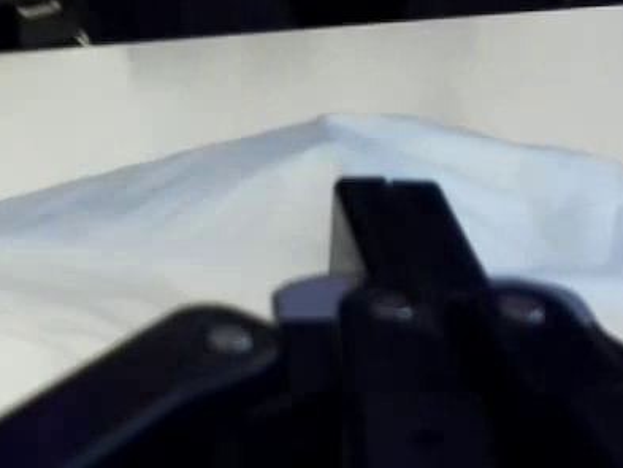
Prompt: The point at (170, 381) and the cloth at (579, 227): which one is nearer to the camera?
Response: the point at (170, 381)

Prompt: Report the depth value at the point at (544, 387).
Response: 11.4 centimeters

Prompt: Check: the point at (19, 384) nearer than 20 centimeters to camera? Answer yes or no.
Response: no

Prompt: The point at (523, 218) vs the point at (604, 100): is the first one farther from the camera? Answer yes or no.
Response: no

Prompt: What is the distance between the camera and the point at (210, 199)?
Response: 21.3 centimeters

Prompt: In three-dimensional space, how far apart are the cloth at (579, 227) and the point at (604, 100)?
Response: 26.6 centimeters

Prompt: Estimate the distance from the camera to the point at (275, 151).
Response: 21.1 centimeters

